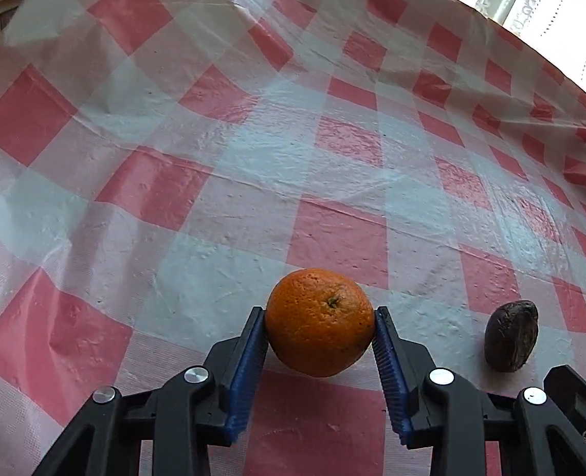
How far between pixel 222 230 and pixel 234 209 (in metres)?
0.017

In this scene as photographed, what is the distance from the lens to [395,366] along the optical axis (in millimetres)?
78

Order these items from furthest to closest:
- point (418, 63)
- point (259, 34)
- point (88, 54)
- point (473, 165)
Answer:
point (418, 63), point (473, 165), point (259, 34), point (88, 54)

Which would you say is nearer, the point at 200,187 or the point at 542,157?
the point at 200,187

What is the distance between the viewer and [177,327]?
12.6cm

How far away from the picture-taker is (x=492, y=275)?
19.1 centimetres

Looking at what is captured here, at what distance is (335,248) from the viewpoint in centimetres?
17.5

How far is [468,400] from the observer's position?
0.059m

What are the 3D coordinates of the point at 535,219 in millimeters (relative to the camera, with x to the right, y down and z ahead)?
(258, -21, 266)

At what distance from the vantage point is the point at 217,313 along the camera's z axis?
0.444 ft

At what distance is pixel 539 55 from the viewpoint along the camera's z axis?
38.1cm

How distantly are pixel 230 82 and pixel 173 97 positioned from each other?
60 millimetres

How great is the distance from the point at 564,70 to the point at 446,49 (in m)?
0.347

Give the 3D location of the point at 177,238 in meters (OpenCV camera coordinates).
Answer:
(-0.059, 0.000, 0.155)

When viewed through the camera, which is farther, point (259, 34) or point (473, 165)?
point (473, 165)

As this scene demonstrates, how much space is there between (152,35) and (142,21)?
0.053ft

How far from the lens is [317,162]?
22.2cm

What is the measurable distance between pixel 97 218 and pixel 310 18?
1.227ft

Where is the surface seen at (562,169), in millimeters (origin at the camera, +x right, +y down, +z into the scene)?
(493, -130, 418)

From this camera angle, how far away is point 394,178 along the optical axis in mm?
233

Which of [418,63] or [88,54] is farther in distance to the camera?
[418,63]

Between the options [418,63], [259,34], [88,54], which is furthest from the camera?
[418,63]

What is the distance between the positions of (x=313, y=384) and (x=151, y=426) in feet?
0.254
